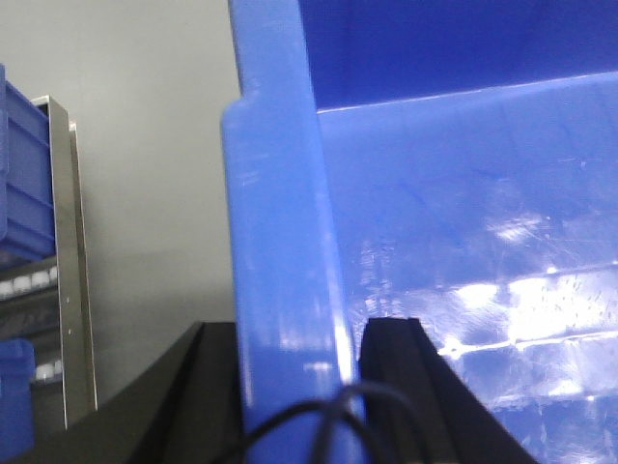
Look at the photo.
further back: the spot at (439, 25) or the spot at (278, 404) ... the spot at (439, 25)
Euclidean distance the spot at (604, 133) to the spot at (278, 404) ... 306 mm
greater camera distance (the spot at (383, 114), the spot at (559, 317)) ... the spot at (383, 114)
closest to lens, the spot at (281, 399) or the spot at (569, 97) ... the spot at (281, 399)
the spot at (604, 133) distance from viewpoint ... 305 mm
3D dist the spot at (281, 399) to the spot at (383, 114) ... 242 mm
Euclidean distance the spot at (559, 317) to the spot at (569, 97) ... 146 mm
